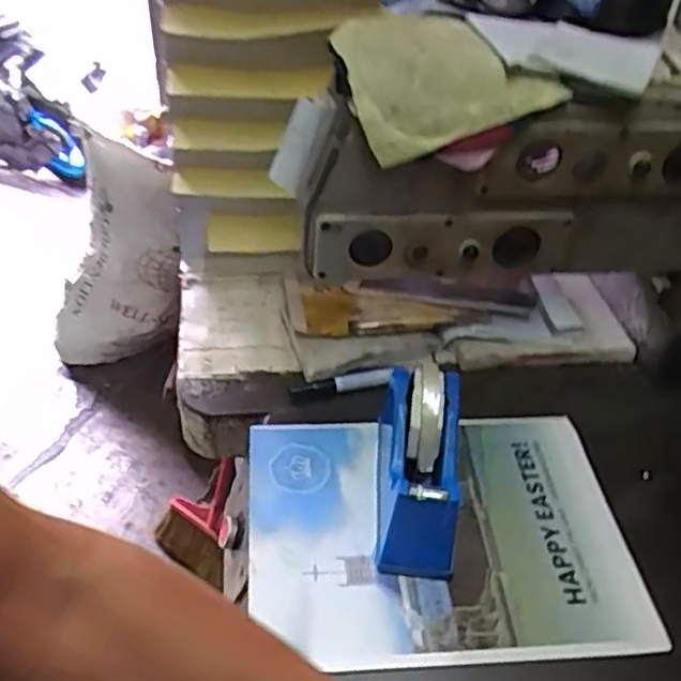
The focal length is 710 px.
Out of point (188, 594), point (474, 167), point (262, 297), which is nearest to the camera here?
point (188, 594)

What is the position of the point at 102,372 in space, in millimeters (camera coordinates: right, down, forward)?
(-692, 92, 2067)

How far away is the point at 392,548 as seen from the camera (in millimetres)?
569

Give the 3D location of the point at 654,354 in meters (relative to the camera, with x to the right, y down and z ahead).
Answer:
(0.322, 0.015, 0.729)

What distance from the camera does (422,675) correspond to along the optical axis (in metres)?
0.50

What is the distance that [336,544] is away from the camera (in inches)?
22.50

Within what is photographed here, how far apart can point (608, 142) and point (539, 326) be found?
0.714ft

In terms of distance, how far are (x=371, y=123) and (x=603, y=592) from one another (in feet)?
1.32

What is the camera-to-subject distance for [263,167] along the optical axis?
2.483 feet

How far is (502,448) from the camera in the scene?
660mm

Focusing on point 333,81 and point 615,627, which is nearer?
point 615,627

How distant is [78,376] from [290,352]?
1517mm

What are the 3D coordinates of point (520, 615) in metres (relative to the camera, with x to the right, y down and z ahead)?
(0.135, 0.206, 0.533)

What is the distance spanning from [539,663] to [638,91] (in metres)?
0.45

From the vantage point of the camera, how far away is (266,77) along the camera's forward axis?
0.69 metres

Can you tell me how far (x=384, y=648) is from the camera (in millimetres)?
513

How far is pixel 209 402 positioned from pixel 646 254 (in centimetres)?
45.2

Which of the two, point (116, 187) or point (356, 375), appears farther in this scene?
point (116, 187)

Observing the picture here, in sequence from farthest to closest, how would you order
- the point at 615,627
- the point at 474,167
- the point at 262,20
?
the point at 262,20 > the point at 474,167 > the point at 615,627

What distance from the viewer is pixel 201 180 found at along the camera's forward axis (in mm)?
791

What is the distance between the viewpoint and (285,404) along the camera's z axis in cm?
69.0

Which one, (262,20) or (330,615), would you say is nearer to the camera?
(330,615)

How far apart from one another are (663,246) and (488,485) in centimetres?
29.3
